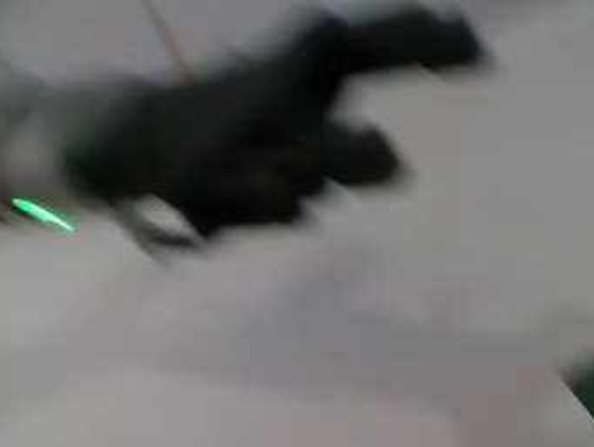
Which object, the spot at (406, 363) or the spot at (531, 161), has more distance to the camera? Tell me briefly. Looks like the spot at (531, 161).
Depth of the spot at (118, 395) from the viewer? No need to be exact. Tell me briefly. The depth is 61 cm.
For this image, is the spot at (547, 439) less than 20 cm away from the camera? No.
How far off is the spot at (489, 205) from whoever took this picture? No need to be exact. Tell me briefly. Around 65 cm.
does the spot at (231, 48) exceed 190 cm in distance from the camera No.
